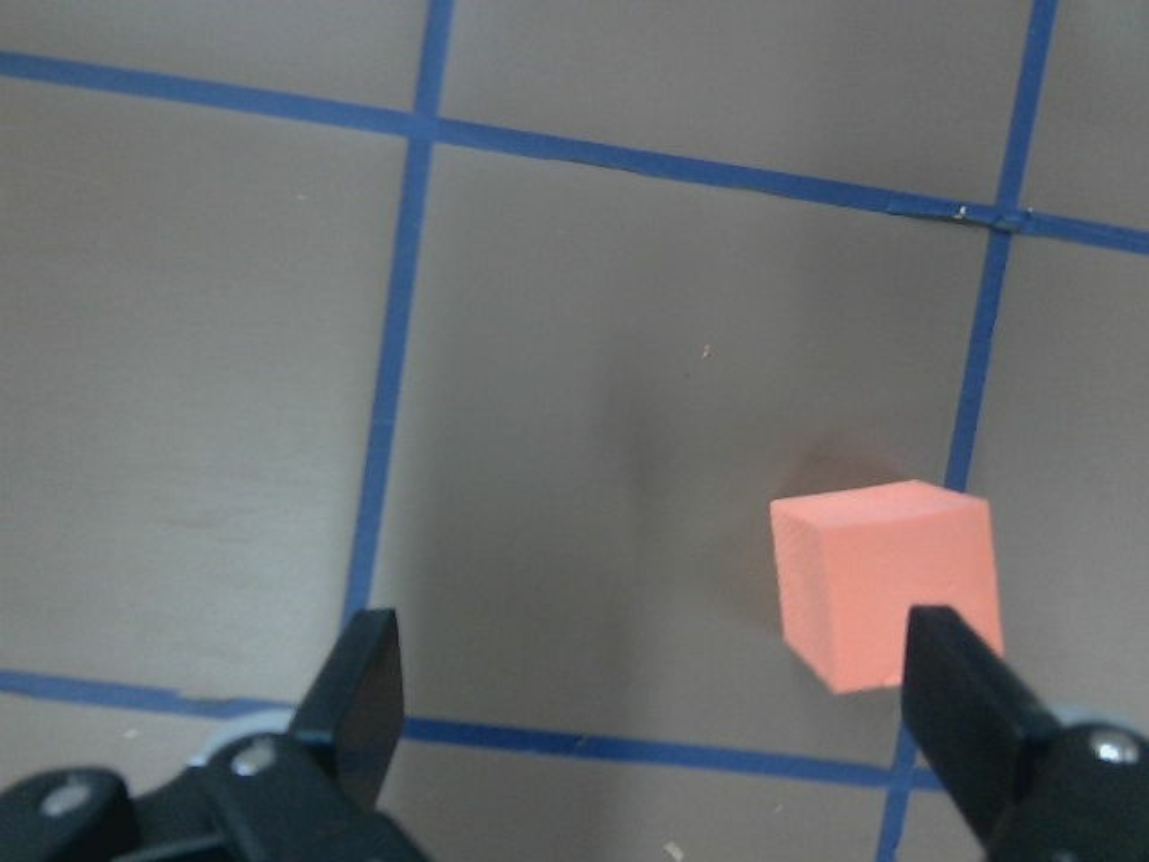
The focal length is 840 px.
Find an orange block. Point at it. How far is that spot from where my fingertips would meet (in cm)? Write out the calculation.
Where the fingertips would meet: pixel (649, 632), depth ≈ 15.9 cm
Orange block: pixel (864, 555), depth ≈ 29.7 cm
Forward = object depth - fingertip depth = 29.7 - 15.9 = 13.8 cm
Right of the fingertips ≈ 8.6 cm
Down from the fingertips ≈ 0.6 cm
Straight-line distance = √(forward² + right² + down²) = √(13.8² + 8.6² + 0.6²) = 16.3 cm
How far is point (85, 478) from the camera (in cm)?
33.4
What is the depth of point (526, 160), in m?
0.34
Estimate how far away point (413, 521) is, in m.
0.34
